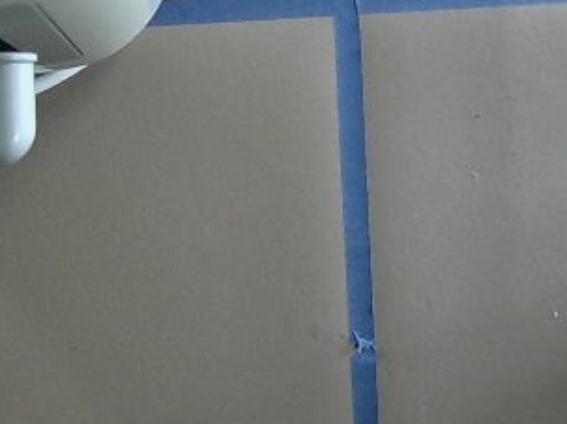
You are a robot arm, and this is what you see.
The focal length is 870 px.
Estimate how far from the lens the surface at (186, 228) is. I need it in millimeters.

About 335mm

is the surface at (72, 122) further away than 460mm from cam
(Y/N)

N

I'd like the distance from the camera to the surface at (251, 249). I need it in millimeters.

About 339mm

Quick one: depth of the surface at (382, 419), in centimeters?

About 35.0cm

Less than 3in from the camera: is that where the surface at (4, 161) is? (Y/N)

N

